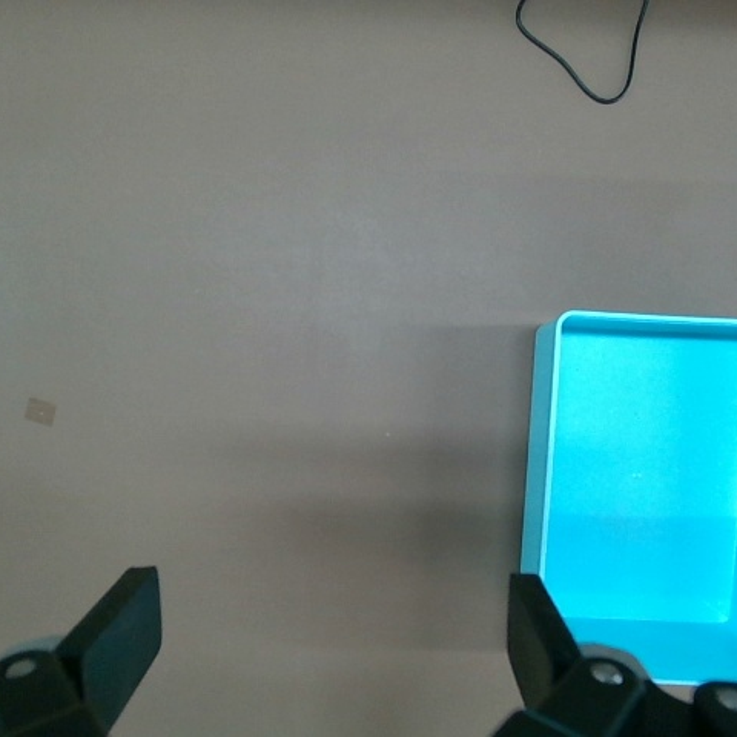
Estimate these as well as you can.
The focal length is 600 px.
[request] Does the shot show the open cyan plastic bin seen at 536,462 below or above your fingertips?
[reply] above
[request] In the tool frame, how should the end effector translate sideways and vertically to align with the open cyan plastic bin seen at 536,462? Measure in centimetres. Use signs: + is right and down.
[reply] 16.2, 7.1
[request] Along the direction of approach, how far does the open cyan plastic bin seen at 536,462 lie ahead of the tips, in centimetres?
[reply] 38.3
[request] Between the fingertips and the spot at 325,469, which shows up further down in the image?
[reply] the fingertips
